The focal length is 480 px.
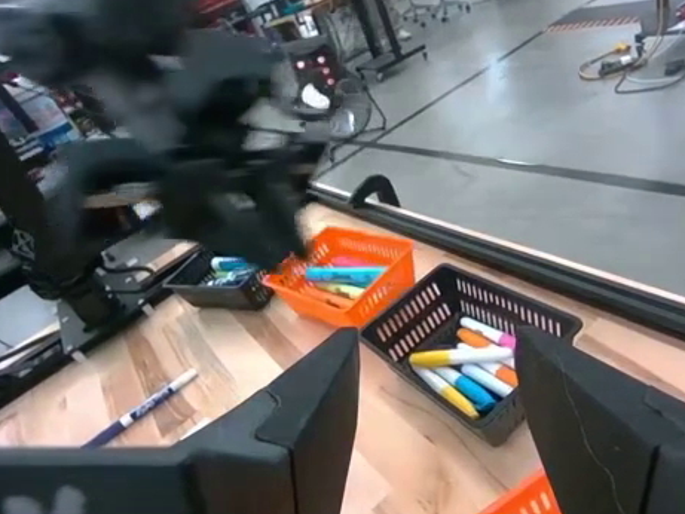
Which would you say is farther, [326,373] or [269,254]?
[269,254]

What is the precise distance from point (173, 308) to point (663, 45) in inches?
136.75

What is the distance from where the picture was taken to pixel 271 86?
0.30 meters

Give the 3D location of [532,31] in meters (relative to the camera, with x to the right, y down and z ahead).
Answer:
(1.713, -2.027, 4.174)

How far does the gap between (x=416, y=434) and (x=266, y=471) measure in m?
0.35

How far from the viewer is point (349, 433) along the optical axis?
0.305 feet

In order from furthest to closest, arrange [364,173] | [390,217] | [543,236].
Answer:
[364,173] > [543,236] > [390,217]

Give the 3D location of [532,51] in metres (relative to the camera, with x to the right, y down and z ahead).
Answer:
(1.547, -1.673, 3.771)

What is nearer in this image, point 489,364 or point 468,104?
point 489,364

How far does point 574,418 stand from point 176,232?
0.27 metres

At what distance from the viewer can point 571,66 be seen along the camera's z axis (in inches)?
125.94

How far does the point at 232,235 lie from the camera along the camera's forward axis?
305 millimetres

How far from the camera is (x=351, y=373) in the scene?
9.2 centimetres

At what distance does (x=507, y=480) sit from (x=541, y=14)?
519.0 cm

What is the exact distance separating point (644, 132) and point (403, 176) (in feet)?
4.19

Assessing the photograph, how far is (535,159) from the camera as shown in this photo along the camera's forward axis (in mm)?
2384

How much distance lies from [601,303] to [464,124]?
9.664 feet

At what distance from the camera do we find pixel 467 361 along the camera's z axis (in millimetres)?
391

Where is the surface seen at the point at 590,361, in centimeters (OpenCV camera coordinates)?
(4.4, 1.8, 8.0)

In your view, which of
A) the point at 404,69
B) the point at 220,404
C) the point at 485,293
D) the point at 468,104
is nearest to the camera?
the point at 485,293

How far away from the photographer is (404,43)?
5.17 meters

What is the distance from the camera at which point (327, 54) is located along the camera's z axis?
433.6 centimetres
